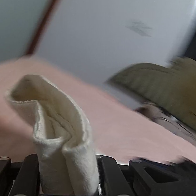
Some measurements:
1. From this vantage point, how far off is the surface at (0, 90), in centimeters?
about 35 centimeters
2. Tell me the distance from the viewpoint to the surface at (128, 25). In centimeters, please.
about 146 centimeters
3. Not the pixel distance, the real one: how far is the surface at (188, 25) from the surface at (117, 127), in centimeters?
about 143 centimeters
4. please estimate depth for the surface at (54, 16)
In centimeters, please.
about 145 centimeters
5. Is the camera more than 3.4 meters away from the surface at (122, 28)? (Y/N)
N
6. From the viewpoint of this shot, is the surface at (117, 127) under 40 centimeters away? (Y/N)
N
